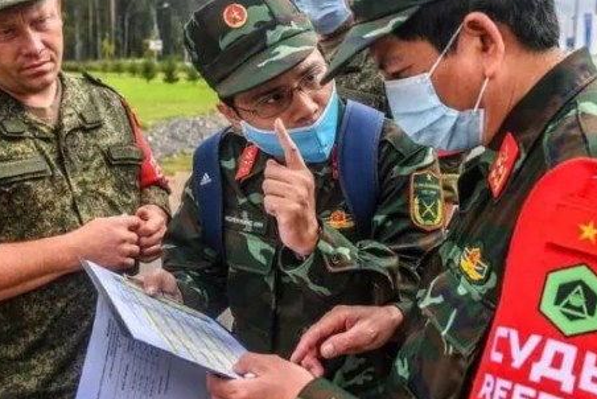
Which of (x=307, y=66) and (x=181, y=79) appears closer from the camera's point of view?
(x=307, y=66)

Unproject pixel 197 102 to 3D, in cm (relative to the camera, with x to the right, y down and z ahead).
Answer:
(-322, -310, 2504)

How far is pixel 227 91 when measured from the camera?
1.84 metres

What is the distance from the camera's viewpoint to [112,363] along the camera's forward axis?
1.49 meters

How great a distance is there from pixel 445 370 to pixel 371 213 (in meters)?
0.69

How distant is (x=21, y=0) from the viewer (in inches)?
83.5

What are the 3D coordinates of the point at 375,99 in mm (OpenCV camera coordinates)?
(284, -367, 2896)

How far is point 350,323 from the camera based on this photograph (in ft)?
5.40

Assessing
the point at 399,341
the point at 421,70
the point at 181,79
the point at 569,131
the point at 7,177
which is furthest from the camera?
the point at 181,79

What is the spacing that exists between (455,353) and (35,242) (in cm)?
123

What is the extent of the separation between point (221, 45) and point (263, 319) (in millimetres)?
659

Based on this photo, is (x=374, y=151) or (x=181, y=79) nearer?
(x=374, y=151)

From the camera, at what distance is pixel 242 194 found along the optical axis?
194cm

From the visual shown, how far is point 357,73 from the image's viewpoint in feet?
9.69

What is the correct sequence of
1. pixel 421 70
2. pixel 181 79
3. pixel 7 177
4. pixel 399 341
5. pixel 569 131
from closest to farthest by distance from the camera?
pixel 569 131, pixel 421 70, pixel 399 341, pixel 7 177, pixel 181 79

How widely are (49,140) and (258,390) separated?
114 centimetres

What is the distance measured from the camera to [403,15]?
1.24 m

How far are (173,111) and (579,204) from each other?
64.8ft

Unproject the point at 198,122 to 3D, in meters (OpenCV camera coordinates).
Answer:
(-2.26, -1.75, 17.78)

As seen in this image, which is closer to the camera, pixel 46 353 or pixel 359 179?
pixel 359 179

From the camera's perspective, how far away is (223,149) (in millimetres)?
2013

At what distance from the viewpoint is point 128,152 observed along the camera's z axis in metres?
2.34

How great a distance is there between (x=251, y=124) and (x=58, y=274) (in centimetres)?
64
